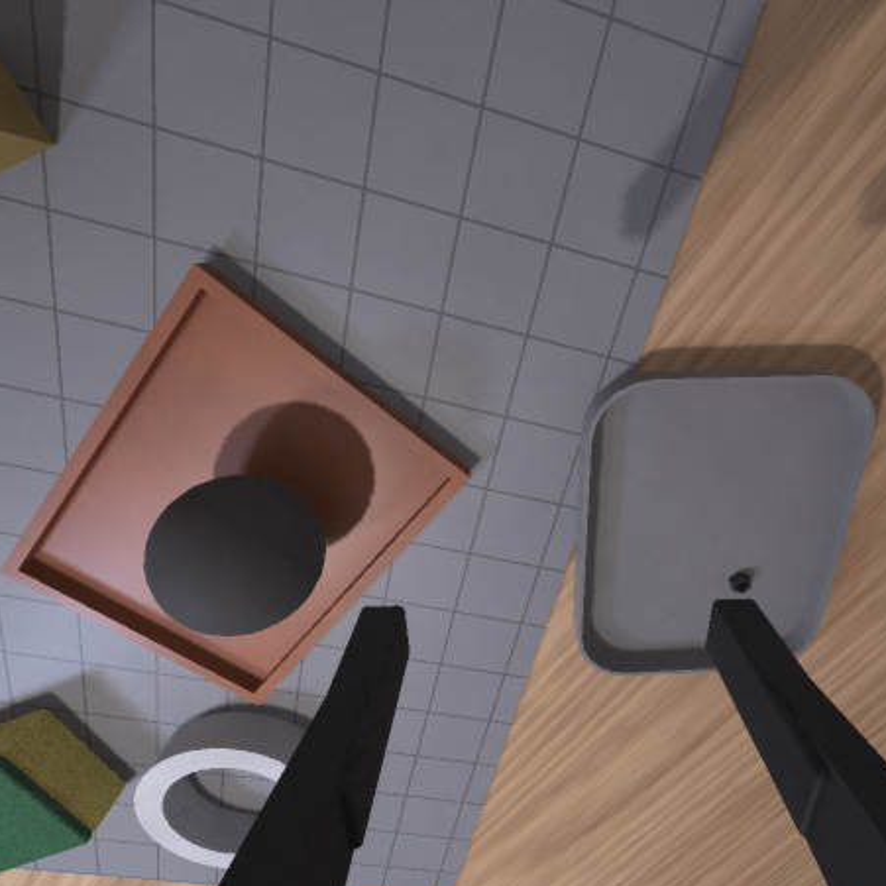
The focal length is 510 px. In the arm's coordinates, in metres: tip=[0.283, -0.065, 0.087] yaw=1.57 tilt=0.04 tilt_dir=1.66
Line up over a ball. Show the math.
Ball: at (234, 554)
Spot straight below the gripper: (520, 431)
Error right in the picture ≈ -0.108 m
Error up in the picture ≈ -0.024 m
Picture right, in the arm's axes = (cos(yaw), sin(yaw)) = (cos(1.57), sin(1.57)) = (0.001, 1.000)
Picture up, in the arm's axes = (-sin(yaw), cos(yaw)) = (-1.000, 0.001)
Move = error right × picture right + error up × picture up = -0.108 × (0.001, 1.000) + (-0.024) × (-1.000, 0.001) = (0.024, -0.108) m
New position = tip + move = (0.283, -0.065) + (0.024, -0.108) = (0.307, -0.173) m
Length of the move = √(0.024² + (-0.108)²) = 0.111 m
Already lined up (within 0.02 m)? 0.111 ≥ 0.02, so no
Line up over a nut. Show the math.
Nut: at (741, 586)
Spot straight below the gripper: (520, 431)
Error right in the picture ≈ 0.119 m
Error up in the picture ≈ -0.091 m
Picture right, in the arm's axes = (cos(yaw), sin(yaw)) = (cos(1.57), sin(1.57)) = (0.001, 1.000)
Picture up, in the arm's axes = (-sin(yaw), cos(yaw)) = (-1.000, 0.001)
Move = error right × picture right + error up × picture up = 0.119 × (0.001, 1.000) + (-0.091) × (-1.000, 0.001) = (0.091, 0.119) m
New position = tip + move = (0.283, -0.065) + (0.091, 0.119) = (0.374, 0.054) m
Length of the move = √(0.091² + 0.119²) = 0.150 m
Already lined up (within 0.02 m)? 0.150 ≥ 0.02, so no
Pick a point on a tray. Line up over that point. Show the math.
Tray: at (712, 507)
Spot straight below the gripper: (520, 431)
Error right in the picture ≈ 0.097 m
Error up in the picture ≈ -0.044 m
Picture right, in the arm's axes = (cos(yaw), sin(yaw)) = (cos(1.57), sin(1.57)) = (0.001, 1.000)
Picture up, in the arm's axes = (-sin(yaw), cos(yaw)) = (-1.000, 0.001)
Move = error right × picture right + error up × picture up = 0.097 × (0.001, 1.000) + (-0.044) × (-1.000, 0.001) = (0.044, 0.097) m
New position = tip + move = (0.283, -0.065) + (0.044, 0.097) = (0.327, 0.032) m
Length of the move = √(0.044² + 0.097²) = 0.107 m
Already lined up (within 0.02 m)? 0.107 ≥ 0.02, so no
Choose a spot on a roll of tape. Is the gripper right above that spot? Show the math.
Roll of tape: at (187, 808)
Spot straight below the gripper: (520, 431)
Error right in the picture ≈ -0.207 m
Error up in the picture ≈ -0.233 m
Picture right, in the arm's axes = (cos(yaw), sin(yaw)) = (cos(1.57), sin(1.57)) = (0.001, 1.000)
Picture up, in the arm's axes = (-sin(yaw), cos(yaw)) = (-1.000, 0.001)
Move = error right × picture right + error up × picture up = -0.207 × (0.001, 1.000) + (-0.233) × (-1.000, 0.001) = (0.233, -0.207) m
New position = tip + move = (0.283, -0.065) + (0.233, -0.207) = (0.516, -0.272) m
Length of the move = √(0.233² + (-0.207)²) = 0.312 m
Lined up (within 0.02 m)? 0.312 ≥ 0.02, so no
